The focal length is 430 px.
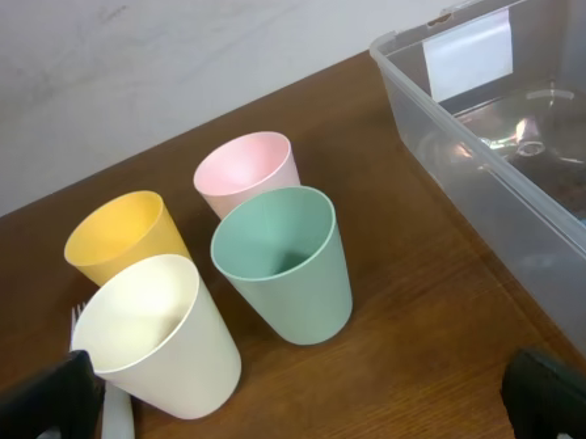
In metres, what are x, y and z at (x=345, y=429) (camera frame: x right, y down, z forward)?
(0.029, 0.116, 0.233)

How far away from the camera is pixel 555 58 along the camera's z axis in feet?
1.264

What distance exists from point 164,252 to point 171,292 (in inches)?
1.63

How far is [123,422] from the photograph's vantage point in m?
0.277

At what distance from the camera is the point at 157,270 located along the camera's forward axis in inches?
10.52

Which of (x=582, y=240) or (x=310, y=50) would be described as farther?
(x=310, y=50)

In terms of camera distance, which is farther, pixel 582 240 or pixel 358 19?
pixel 358 19

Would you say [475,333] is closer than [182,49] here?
Yes

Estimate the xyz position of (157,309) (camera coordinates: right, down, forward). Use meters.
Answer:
(-0.089, 0.060, 0.283)

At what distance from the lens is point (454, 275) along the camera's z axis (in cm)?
28.1

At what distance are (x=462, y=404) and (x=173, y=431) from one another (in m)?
0.175

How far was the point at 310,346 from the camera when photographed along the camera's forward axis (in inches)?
11.02

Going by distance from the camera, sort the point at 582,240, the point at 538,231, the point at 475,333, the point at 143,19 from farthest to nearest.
the point at 143,19, the point at 475,333, the point at 538,231, the point at 582,240

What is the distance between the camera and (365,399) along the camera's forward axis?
24.1cm

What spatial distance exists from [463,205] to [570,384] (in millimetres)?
247

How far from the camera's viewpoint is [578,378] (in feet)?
0.242

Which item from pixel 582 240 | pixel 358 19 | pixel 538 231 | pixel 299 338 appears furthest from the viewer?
pixel 358 19

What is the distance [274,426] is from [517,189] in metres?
0.185

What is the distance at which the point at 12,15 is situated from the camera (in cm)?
48.5

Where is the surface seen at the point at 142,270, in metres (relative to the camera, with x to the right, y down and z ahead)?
(-0.093, 0.032, 0.266)

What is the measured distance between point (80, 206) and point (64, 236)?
5.8 centimetres

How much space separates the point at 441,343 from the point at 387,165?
0.191 meters

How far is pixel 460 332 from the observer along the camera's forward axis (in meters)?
0.250
